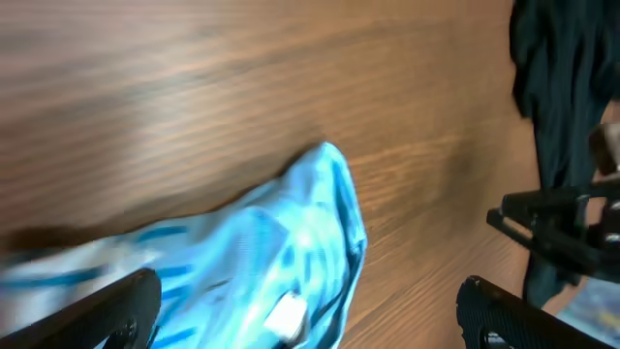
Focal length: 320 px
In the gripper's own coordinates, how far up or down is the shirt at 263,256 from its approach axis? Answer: down: 0.071 m
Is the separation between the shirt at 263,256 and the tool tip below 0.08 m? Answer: no
